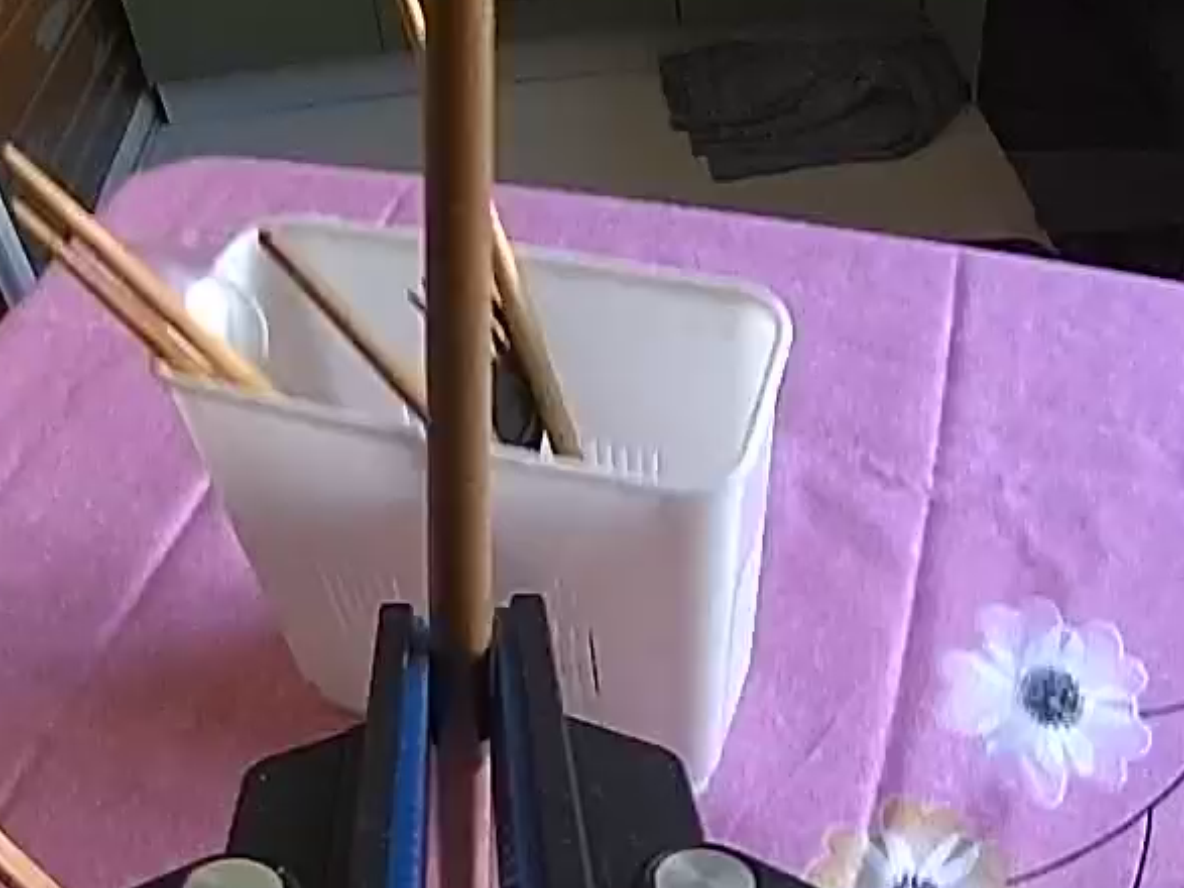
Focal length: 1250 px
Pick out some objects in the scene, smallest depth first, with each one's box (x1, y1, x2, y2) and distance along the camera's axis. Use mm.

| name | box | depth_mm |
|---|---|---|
| white plastic container | [171, 216, 793, 789] | 262 |
| dark floor mat | [660, 26, 968, 182] | 1859 |

